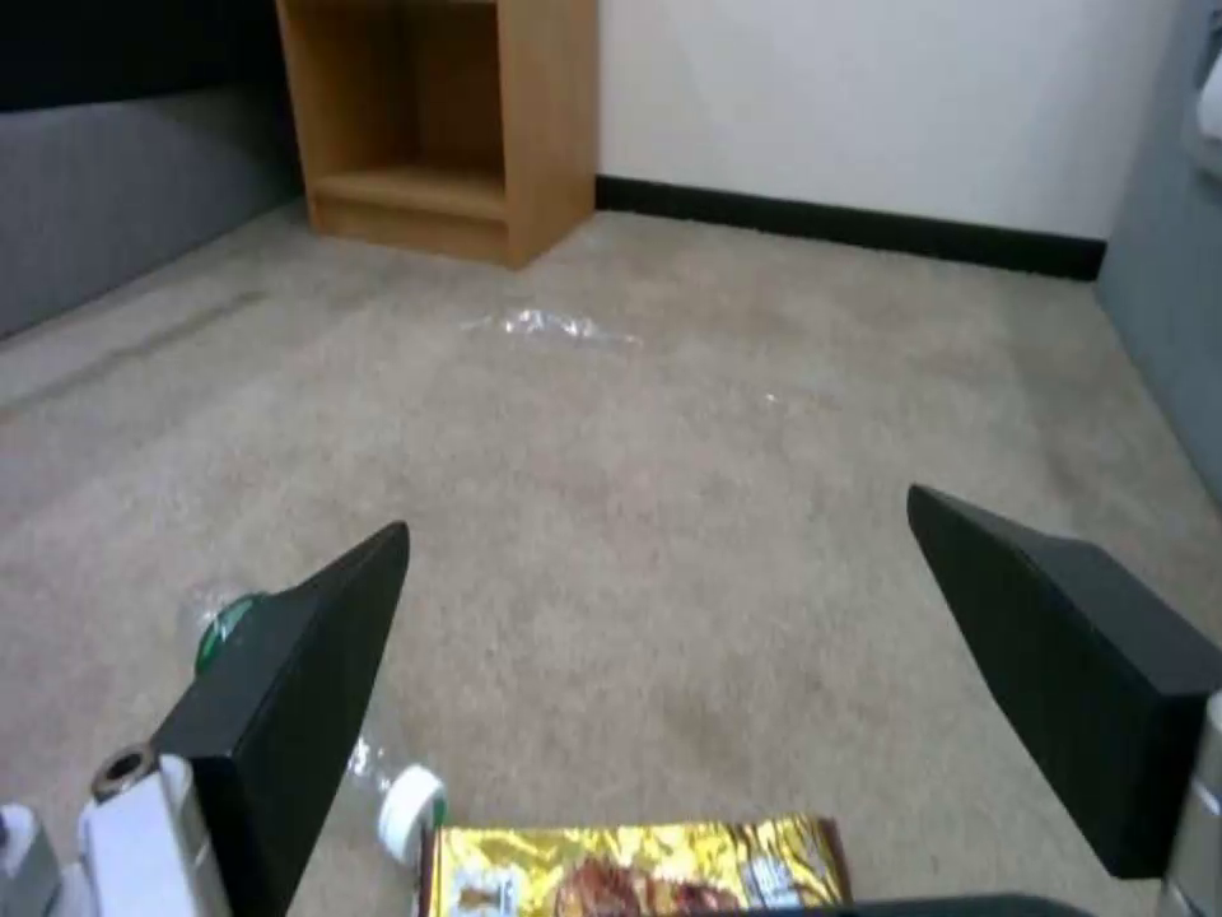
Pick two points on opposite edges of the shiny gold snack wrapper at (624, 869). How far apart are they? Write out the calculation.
Physical span ≈ 19.8 cm
Endpoints: (425, 876), (843, 862)
Span in the image = sqrt((843 - 425)^2 + (876 - 862)^2) = 418 px
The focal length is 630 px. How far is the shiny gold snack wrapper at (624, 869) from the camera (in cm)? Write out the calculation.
Depth = focal length * physical span / span in the image = 630 * 19.8 / 418 = 29.8 cm
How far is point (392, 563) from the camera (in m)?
0.118
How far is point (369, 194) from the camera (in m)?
0.995
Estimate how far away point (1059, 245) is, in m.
0.935
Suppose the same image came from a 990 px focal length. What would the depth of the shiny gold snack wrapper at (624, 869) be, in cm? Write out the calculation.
Depth = focal length * physical span / span in the image = 990 * 19.8 / 418 = 46.9 cm
